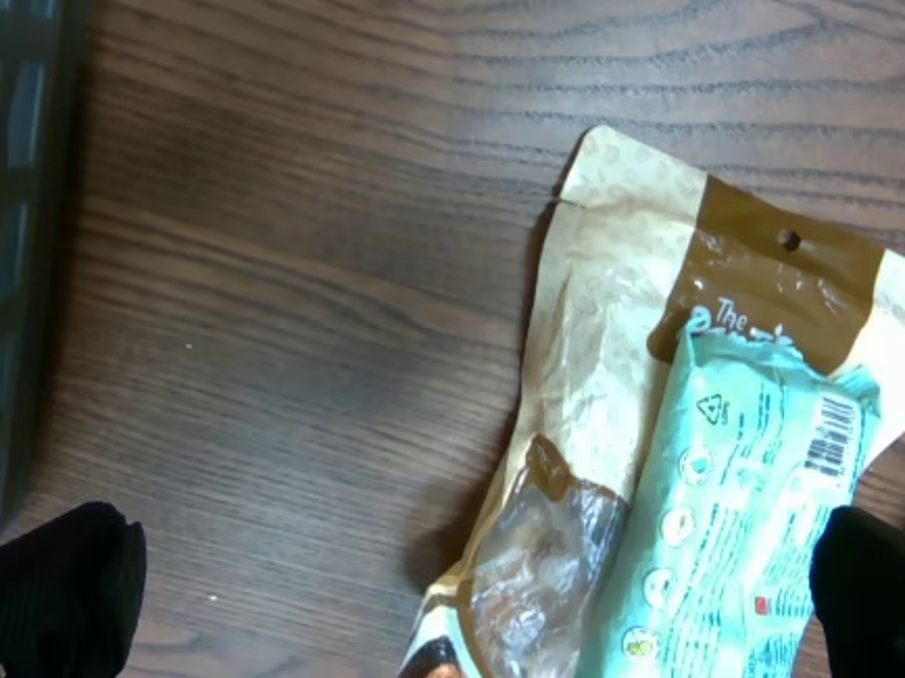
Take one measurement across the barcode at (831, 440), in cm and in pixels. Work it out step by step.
Physical span: about 2.3 cm
Edge pixels: (823, 472), (841, 401)
Apparent span = sqrt((841 - 823)^2 + (472 - 401)^2) = 73 px
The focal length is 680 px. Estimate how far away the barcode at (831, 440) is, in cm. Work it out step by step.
Depth = focal length * physical span / apparent span = 680 * 2.3 / 73 = 21.4 cm
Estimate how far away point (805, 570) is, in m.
0.218
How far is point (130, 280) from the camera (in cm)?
23.1
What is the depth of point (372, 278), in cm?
23.2
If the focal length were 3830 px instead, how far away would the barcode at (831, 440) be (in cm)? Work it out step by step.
Depth = focal length * physical span / apparent span = 3830 * 2.3 / 73 = 120.7 cm
